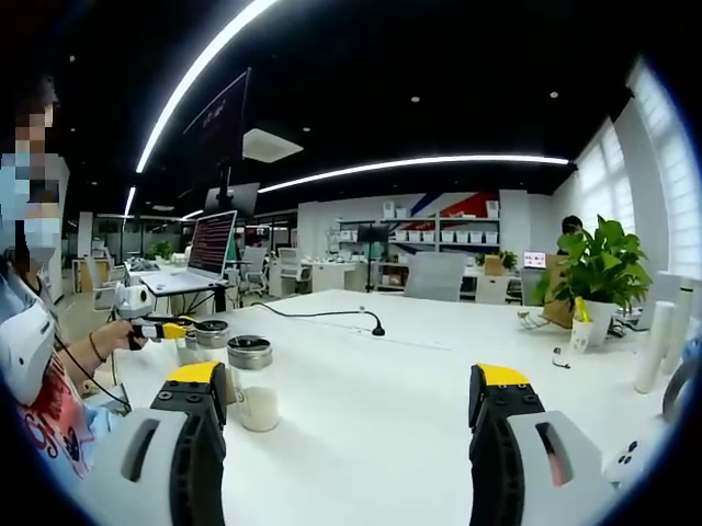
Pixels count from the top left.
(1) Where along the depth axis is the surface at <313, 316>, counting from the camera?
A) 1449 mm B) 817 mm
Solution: B
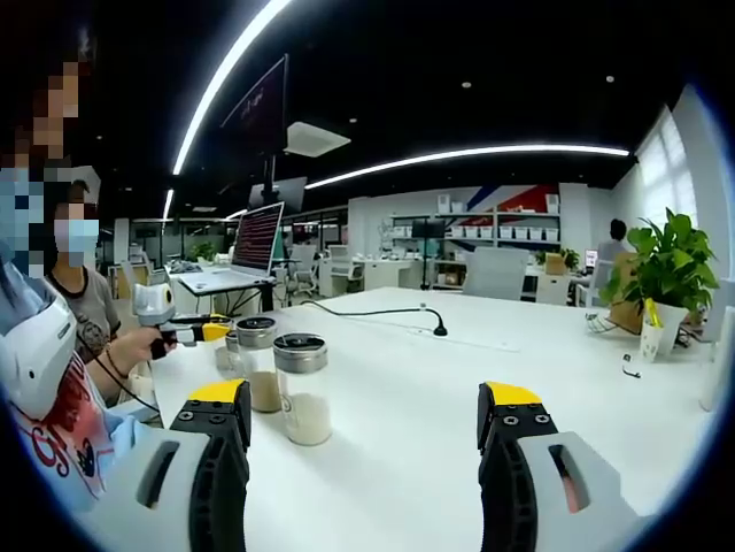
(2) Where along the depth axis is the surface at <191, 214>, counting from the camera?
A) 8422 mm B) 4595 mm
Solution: B
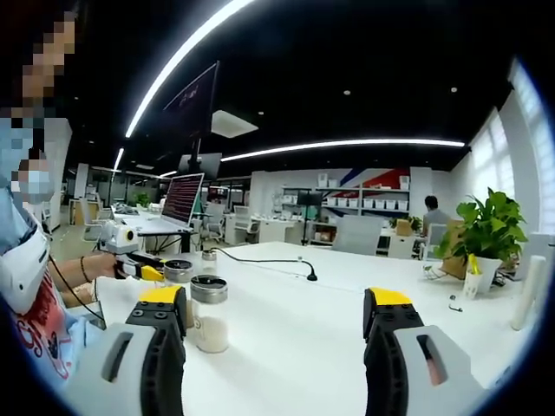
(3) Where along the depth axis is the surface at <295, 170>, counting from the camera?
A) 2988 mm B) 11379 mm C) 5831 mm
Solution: C
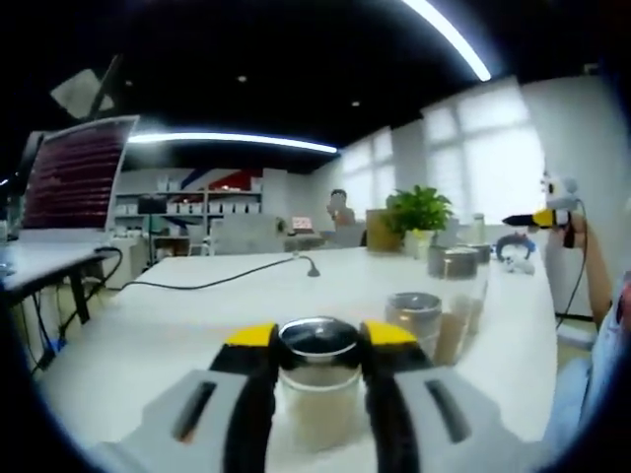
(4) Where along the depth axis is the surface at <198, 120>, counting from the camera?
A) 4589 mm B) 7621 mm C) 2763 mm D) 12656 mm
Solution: C
